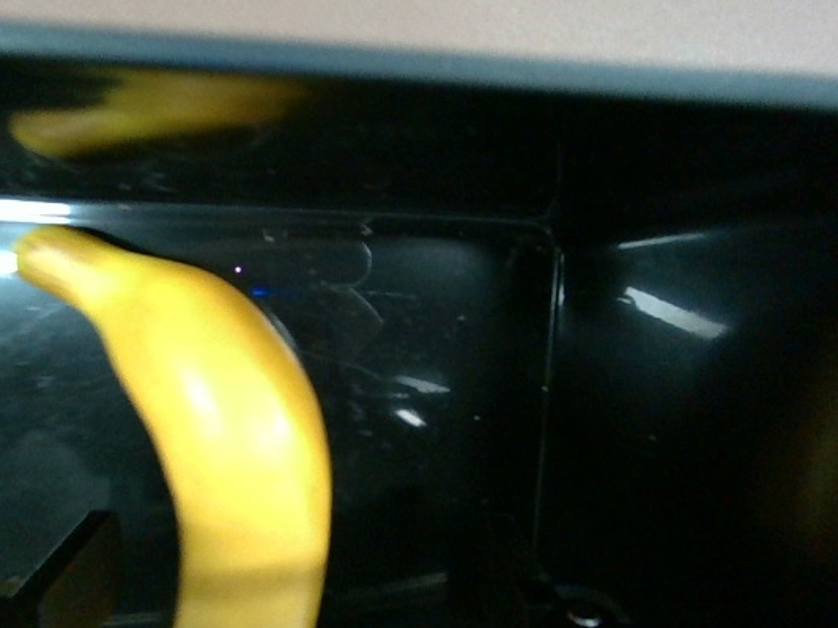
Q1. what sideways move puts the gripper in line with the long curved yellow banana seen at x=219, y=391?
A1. left 1.5 cm

